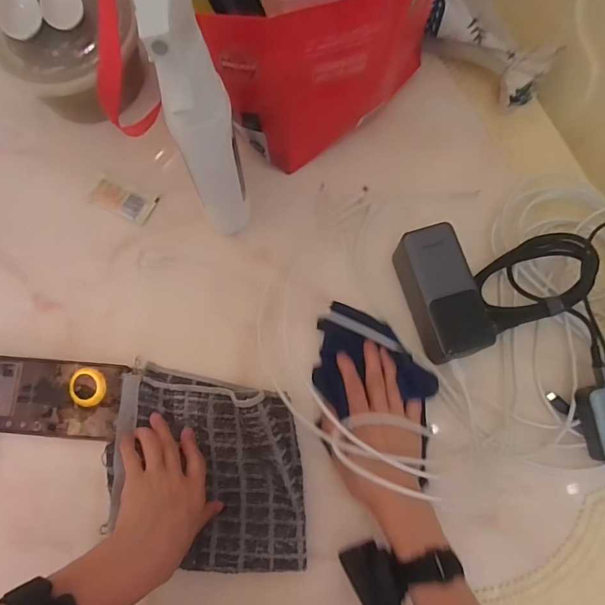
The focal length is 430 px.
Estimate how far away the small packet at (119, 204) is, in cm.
48.3
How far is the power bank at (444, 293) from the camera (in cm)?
42.3
